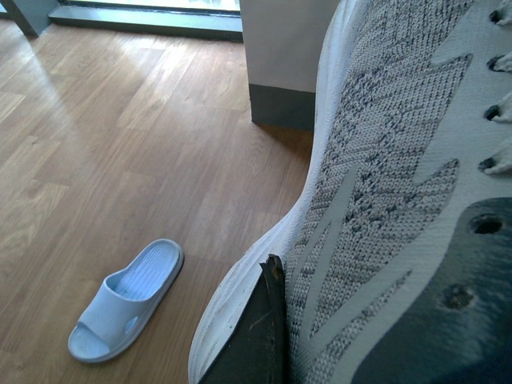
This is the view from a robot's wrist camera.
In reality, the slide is 4 inches wide.
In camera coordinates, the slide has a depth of 21 inches.
